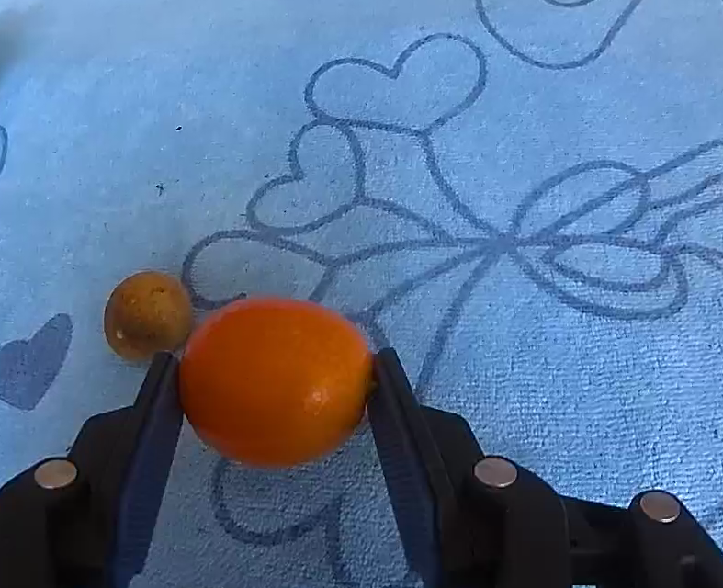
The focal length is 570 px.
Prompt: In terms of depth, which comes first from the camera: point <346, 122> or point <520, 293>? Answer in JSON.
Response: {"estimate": "point <520, 293>"}

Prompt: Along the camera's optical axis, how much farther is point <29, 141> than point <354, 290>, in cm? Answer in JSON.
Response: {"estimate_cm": 6.6}

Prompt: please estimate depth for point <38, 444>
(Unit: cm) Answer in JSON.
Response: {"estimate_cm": 15.1}

